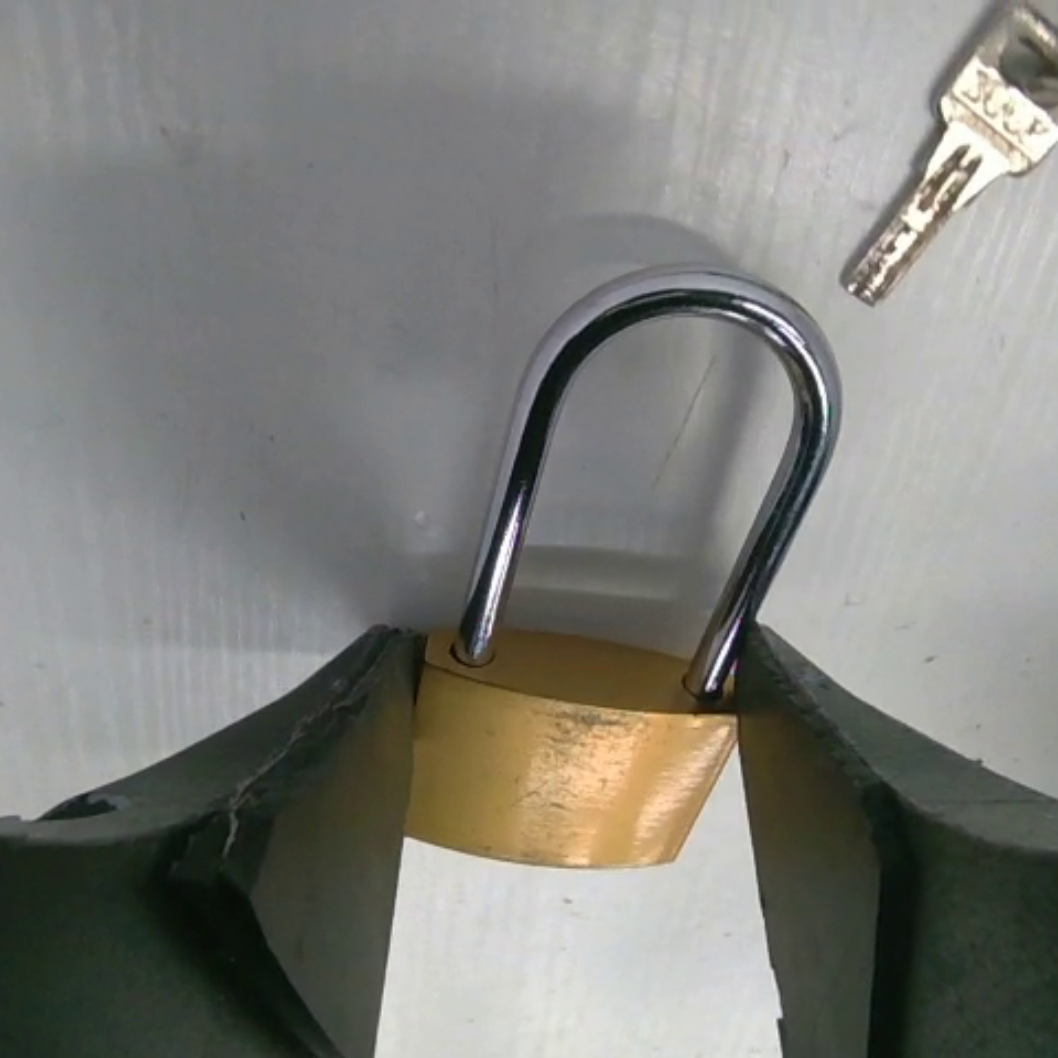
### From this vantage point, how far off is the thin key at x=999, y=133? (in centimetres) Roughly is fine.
12 centimetres

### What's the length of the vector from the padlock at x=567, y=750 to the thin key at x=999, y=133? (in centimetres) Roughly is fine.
11 centimetres

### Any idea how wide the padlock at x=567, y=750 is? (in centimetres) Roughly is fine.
4 centimetres

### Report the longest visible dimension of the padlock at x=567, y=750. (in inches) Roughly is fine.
4 inches

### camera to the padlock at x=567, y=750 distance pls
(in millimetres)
131 millimetres

